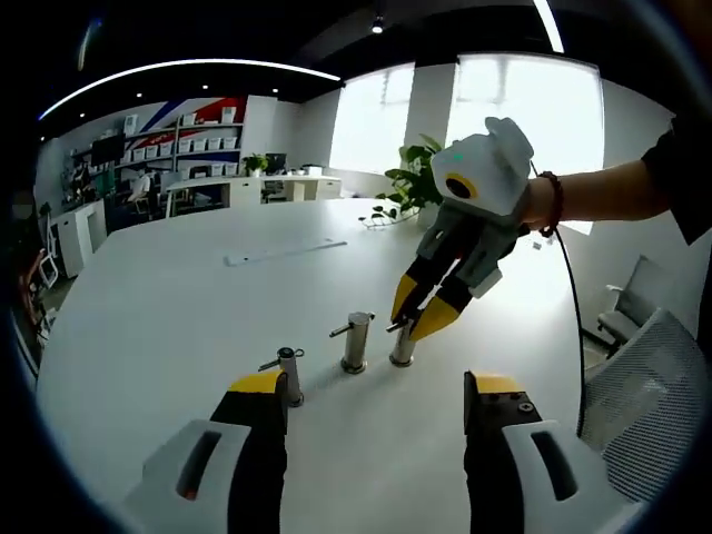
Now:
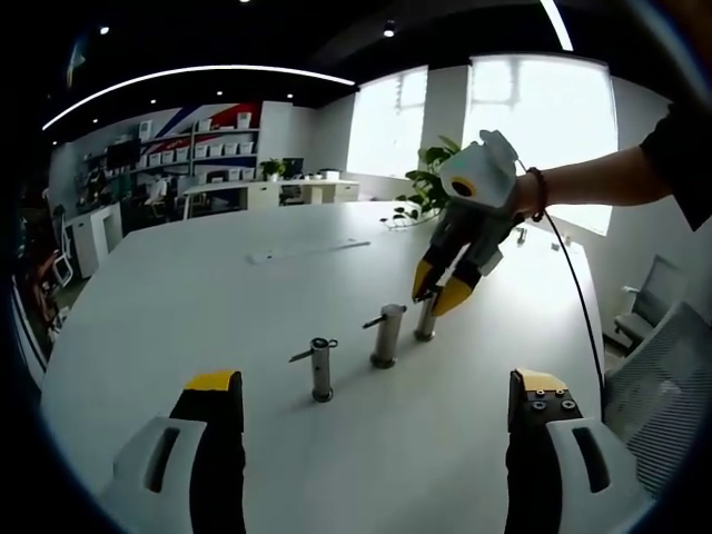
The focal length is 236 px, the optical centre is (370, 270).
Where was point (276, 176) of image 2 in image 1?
[258, 171]
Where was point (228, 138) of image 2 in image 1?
[212, 133]
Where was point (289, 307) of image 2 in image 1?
[264, 311]
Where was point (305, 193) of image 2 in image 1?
[287, 188]
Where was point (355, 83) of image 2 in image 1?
[341, 79]
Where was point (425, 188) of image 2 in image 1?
[405, 187]
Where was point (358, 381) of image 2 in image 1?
[329, 386]
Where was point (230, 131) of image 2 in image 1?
[214, 126]
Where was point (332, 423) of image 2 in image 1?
[303, 428]
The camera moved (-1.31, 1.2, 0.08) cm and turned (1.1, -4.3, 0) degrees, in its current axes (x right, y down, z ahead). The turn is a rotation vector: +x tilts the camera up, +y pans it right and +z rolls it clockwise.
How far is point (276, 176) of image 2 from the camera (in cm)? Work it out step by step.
Match in image 1: (258, 171)
Lens distortion: too large to triangulate
Estimated depth ≈ 294.1 cm
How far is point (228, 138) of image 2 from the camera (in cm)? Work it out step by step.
Match in image 1: (212, 133)
Lens distortion: too large to triangulate
Estimated depth ≈ 367.1 cm
